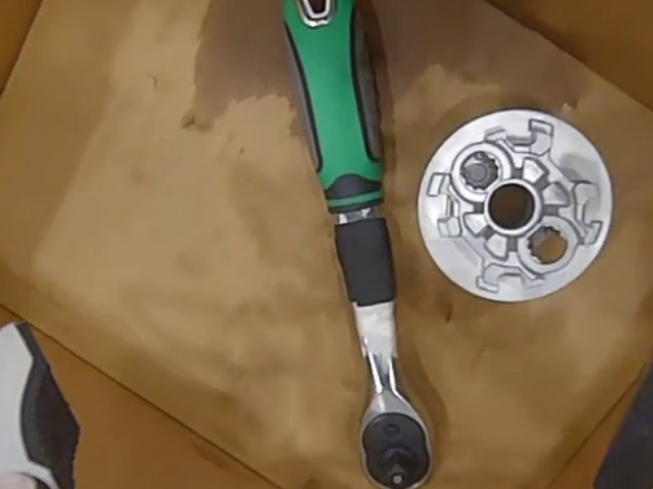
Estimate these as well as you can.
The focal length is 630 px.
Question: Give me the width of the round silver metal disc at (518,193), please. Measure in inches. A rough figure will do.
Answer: It's about 2 in across.

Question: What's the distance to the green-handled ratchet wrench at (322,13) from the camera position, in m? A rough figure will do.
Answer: Looks like 0.22 m.

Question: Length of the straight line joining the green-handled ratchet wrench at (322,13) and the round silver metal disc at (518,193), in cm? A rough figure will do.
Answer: Best guess: 10 cm.

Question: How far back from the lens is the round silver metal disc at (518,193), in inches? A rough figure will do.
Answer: The depth is 7 in.

